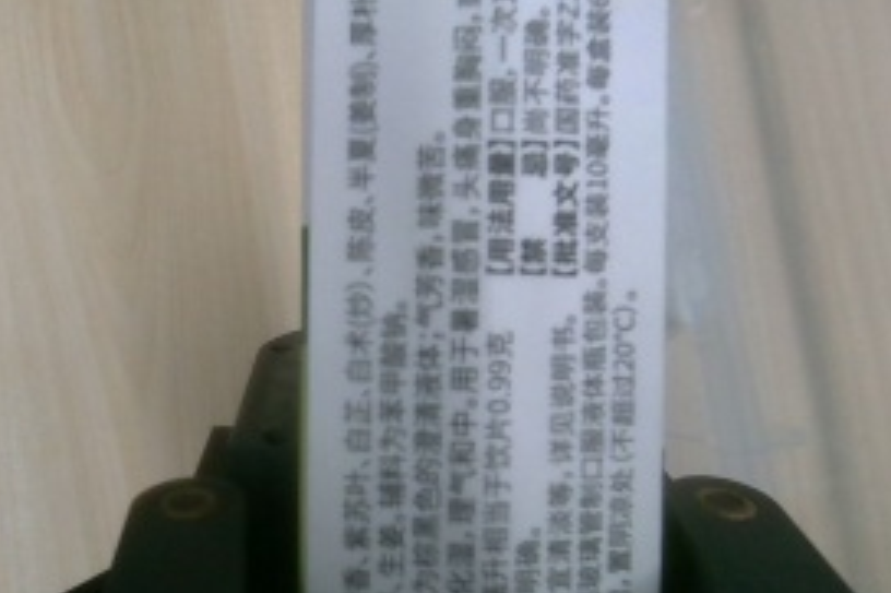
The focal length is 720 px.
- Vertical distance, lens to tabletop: 9.9 in
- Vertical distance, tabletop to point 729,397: 0.0 in
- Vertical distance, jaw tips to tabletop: 5.5 in
